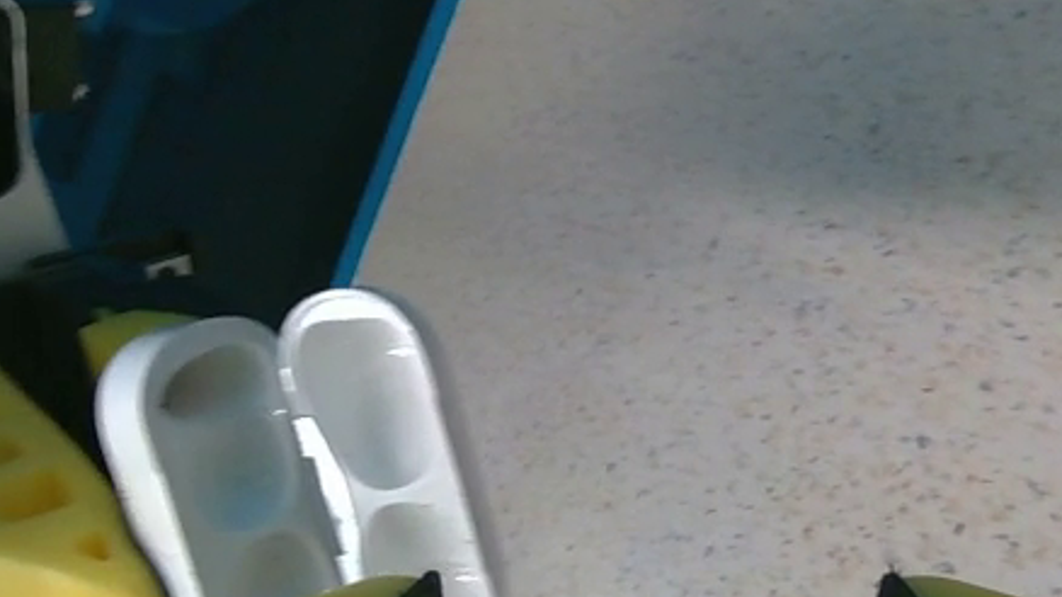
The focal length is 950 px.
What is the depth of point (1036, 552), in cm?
25.4
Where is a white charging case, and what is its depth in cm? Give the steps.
Position in the image: (282, 464)
Edges: (148, 552), (459, 468)
Apparent size = √((459 - 148)² + (552 - 468)²) = 322 px
Actual size ≈ 4.6 cm
Depth = focal length × actual size / apparent size = 950 × 4.6 / 322 = 13.6 cm
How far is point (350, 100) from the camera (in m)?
0.772
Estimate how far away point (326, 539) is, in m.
0.138
